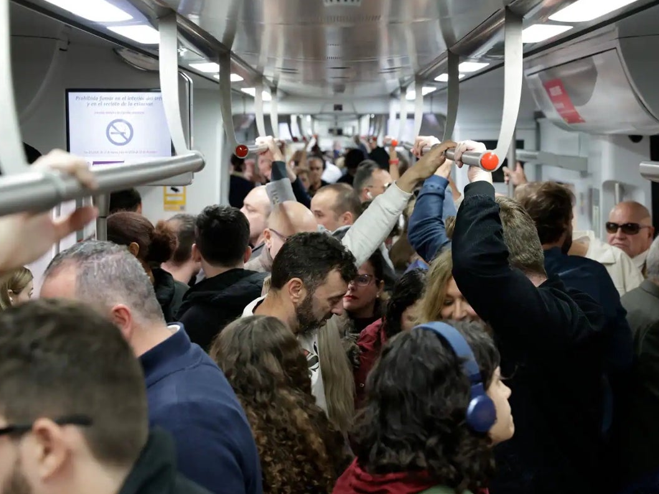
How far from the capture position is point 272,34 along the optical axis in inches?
139

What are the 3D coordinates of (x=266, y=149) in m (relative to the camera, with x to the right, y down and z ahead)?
(-0.30, -0.47, 4.28)

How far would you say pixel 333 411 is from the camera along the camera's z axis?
2.93 meters

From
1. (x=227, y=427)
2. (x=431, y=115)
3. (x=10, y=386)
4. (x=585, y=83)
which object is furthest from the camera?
(x=431, y=115)

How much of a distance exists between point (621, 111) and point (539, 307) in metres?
2.47

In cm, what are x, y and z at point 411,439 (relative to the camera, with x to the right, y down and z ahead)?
(16, 37, 169)

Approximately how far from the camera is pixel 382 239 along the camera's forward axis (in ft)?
11.9

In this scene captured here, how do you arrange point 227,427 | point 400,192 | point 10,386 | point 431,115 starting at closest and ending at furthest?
point 10,386, point 227,427, point 400,192, point 431,115

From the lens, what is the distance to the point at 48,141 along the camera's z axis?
15.1ft

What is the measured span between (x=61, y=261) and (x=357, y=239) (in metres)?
1.64

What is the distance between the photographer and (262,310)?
9.67ft

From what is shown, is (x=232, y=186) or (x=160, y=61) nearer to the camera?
(x=160, y=61)

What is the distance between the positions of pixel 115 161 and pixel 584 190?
180 inches

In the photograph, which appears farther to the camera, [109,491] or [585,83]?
[585,83]

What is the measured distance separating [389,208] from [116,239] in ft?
4.11

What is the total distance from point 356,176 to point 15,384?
6058 millimetres

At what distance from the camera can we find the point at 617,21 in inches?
137

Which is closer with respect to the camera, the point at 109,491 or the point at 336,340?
the point at 109,491

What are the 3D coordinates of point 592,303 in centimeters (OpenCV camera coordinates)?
(79, 17, 263)

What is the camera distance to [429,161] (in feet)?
10.7

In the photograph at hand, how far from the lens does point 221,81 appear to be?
13.1 feet

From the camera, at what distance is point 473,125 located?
9.43 m

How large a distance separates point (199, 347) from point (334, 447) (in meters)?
0.47
